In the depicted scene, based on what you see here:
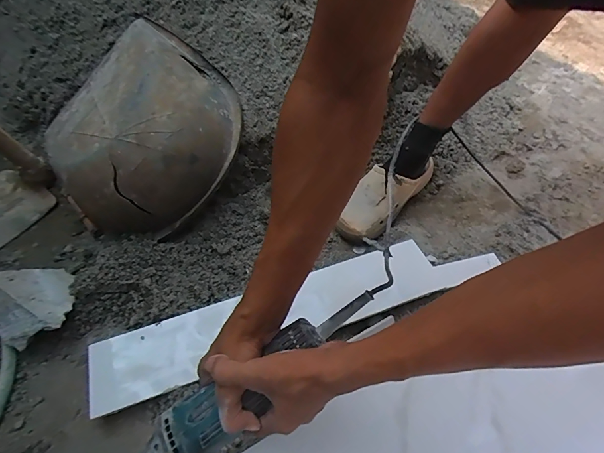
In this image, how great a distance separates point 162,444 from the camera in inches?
15.54

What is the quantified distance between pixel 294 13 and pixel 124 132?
0.404 meters

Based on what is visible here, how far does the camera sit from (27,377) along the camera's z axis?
60.2 cm

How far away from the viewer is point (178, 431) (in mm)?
395

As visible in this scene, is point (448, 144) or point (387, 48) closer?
point (387, 48)

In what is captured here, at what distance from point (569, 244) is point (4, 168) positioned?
1.042 m

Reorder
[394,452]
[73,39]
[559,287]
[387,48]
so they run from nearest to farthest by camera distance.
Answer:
[559,287] < [387,48] < [394,452] < [73,39]

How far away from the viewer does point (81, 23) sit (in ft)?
2.762

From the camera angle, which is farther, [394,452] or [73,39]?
[73,39]

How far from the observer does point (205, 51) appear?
77.2 centimetres

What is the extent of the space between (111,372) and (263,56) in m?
0.613

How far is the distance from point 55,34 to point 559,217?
1187 millimetres

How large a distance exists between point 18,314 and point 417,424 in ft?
1.998

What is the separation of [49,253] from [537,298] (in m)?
0.807

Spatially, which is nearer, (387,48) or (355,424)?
(387,48)

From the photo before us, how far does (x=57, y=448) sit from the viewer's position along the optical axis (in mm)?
542

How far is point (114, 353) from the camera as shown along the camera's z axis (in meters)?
0.593

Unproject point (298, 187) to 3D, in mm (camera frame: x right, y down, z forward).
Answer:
(-3, -35, 340)

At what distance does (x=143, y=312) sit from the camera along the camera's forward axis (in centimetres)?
64.8

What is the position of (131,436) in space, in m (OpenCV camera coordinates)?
(-0.245, 0.301, 0.553)

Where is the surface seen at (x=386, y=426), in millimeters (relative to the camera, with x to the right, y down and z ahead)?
(109, 257, 493)

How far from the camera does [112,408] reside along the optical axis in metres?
0.543

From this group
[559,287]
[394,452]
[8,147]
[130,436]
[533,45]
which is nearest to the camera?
[559,287]
